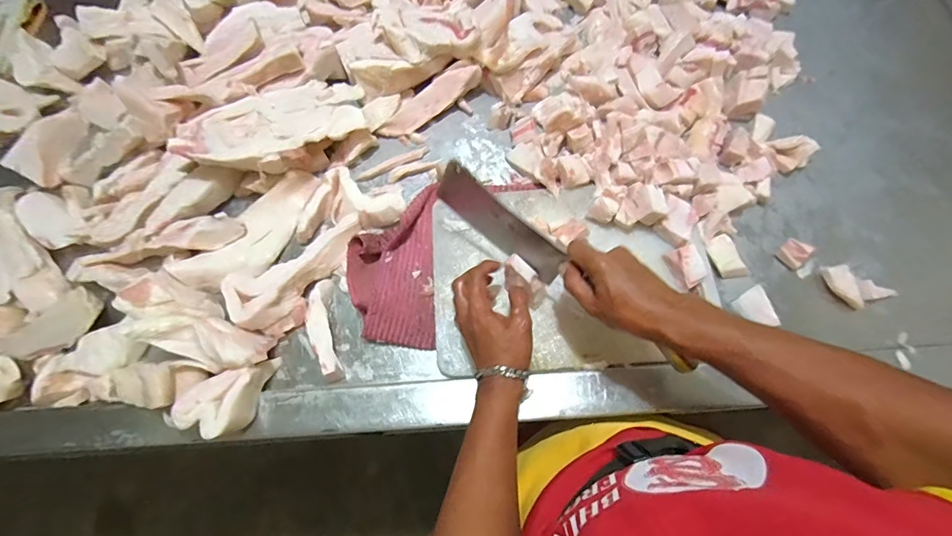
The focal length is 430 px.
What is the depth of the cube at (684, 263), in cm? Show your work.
Endpoints: (674, 249), (699, 284)
Actual size ≈ 5.3 cm
Size in pixels = √((699 - 674)² + (284 - 249)²) = 43 px
Distance = focal length × actual size / size in pixels = 430 × 5.3 / 43 = 53.0 cm
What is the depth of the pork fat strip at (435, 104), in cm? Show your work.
Endpoints: (382, 136), (479, 66)
Actual size ≈ 17.6 cm
Size in pixels = √((479 - 382)² + (136 - 66)²) = 120 px
Distance = focal length × actual size / size in pixels = 430 × 17.6 / 120 = 63.1 cm
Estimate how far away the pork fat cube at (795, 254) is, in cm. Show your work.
Endpoints: (811, 245), (789, 269)
Actual size ≈ 4.1 cm
Size in pixels = √((811 - 789)² + (269 - 245)²) = 33 px
Distance = focal length × actual size / size in pixels = 430 × 4.1 / 33 = 53.4 cm
